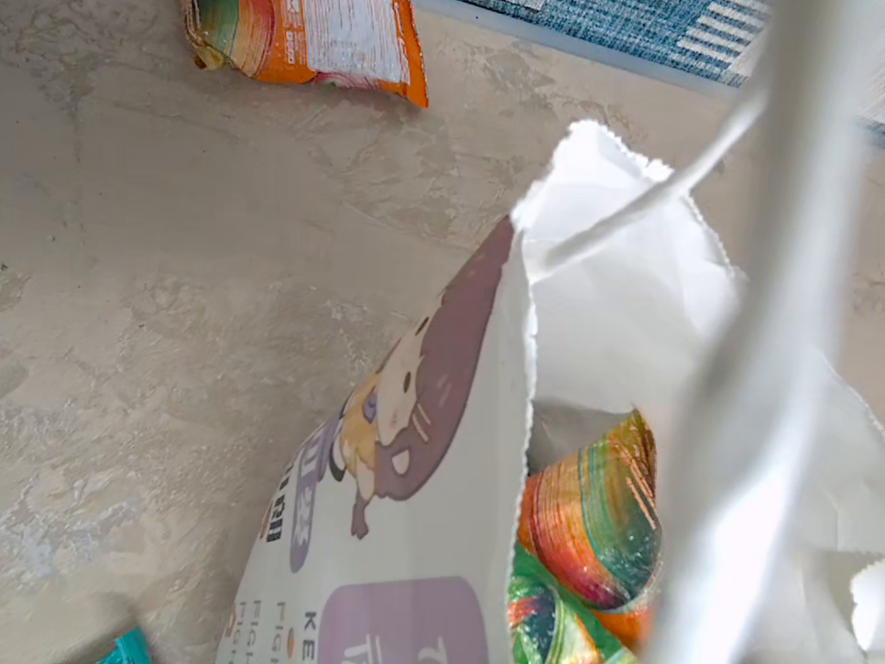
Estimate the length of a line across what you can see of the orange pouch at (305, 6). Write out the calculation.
Actual span ≈ 14.2 cm
Opposite edges: (183, 8), (410, 6)
Span in the image = √((410 − 183)² + (8 − 6)²) = 227 px
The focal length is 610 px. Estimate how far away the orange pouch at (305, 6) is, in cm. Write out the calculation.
Distance = focal length × actual span ÷ span in the image = 610 × 14.2 ÷ 227 = 38.2 cm
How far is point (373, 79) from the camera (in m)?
0.403
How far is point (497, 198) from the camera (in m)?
0.444
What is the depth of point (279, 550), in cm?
19.3
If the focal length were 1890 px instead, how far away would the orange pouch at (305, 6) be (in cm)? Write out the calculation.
Distance = focal length × actual span ÷ span in the image = 1890 × 14.2 ÷ 227 = 118.2 cm
